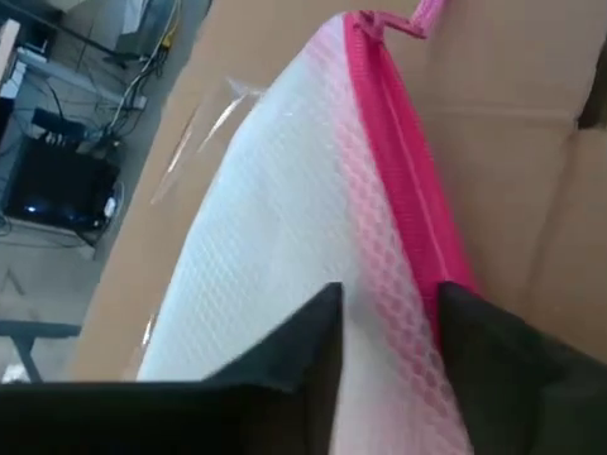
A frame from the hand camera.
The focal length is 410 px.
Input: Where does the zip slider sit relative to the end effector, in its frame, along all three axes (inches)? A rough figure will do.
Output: 0 inches left, 3 inches up, 3 inches forward
